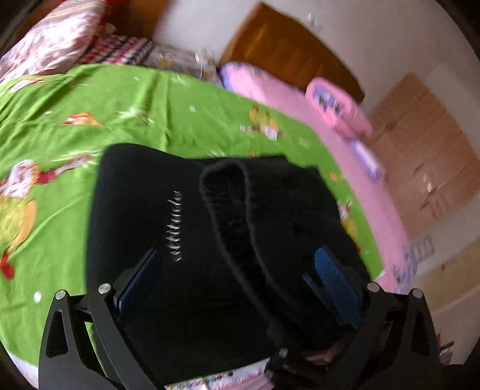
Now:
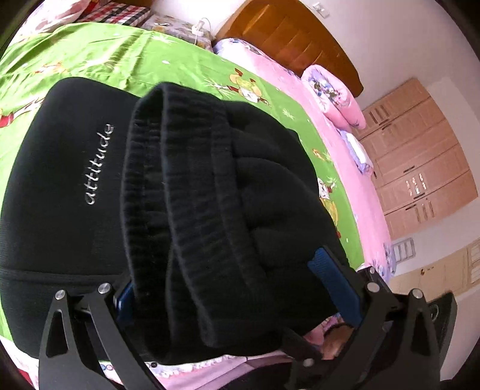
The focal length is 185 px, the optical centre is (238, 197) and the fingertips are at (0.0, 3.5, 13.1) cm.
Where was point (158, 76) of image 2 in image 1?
[191, 127]
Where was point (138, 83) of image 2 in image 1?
[176, 137]
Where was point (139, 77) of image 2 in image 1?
[175, 129]
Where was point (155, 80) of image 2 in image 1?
[190, 132]
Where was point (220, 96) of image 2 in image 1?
[249, 141]
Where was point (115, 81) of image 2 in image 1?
[154, 136]
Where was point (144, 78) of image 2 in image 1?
[179, 130]
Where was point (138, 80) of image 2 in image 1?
[175, 133]
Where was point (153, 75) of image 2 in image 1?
[186, 126]
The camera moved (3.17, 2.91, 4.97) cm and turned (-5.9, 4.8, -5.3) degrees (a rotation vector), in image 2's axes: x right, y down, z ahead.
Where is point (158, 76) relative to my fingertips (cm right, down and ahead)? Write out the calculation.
In image 1: (191, 127)
Lens distortion: too large to triangulate
Estimated depth ~ 21.5 cm
Right of the camera ~ -12.0 cm
Down from the camera ~ -18.1 cm
Offset = (right, down, depth) - fingertips = (-12.0, -18.1, 21.5) - (0.0, 3.5, 13.1) = (-12.0, -21.6, 8.4) cm
Between the fingers? no
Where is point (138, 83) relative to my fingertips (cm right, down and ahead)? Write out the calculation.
In image 1: (176, 137)
Lens distortion: too large to triangulate
Estimated depth ~ 18.7 cm
Right of the camera ~ -13.5 cm
Down from the camera ~ -15.3 cm
Offset = (right, down, depth) - fingertips = (-13.5, -15.3, 18.7) - (0.0, 3.5, 13.1) = (-13.5, -18.8, 5.6) cm
Between the fingers? no
